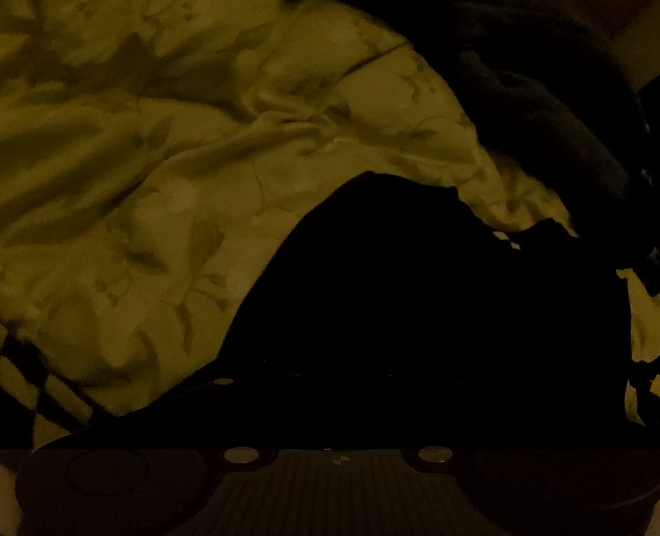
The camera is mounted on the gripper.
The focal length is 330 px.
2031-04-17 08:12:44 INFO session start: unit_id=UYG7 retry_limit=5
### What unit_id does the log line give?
UYG7

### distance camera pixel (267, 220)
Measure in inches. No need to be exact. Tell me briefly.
Measured from the camera, pixel (267, 220) is 9 inches away.

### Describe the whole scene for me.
The view is dim and yellow-tinted, looking down at rumpled fabric. A very dark shape, too dark to make out in detail, covers much of the middle, with a dark, soft-looking heap at the upper right and a checkered patch at the left. Part of the gripper or its mount runs along the bottom edge.

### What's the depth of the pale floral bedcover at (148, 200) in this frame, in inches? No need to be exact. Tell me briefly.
In camera coordinates, the pale floral bedcover at (148, 200) has a depth of 9 inches.

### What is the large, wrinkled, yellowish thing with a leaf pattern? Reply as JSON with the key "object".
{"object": "floral bedcover"}

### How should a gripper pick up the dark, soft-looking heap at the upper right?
Pinch a fold gently, then lift slowly.

